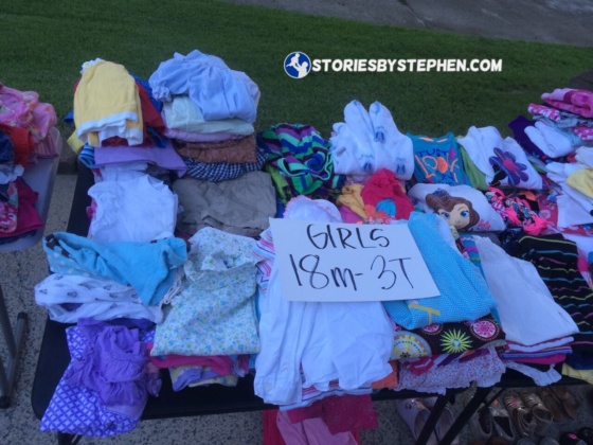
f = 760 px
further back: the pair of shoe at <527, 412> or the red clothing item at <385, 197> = pair of shoe
